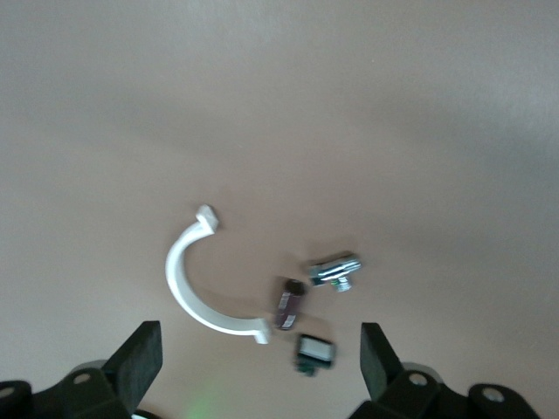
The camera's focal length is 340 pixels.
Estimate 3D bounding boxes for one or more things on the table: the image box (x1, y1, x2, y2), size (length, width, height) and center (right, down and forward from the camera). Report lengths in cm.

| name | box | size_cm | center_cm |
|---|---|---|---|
| white curved plastic part | [166, 205, 270, 344] | [19.5, 9.7, 2.3] | [-8.8, 9.4, 43.0] |

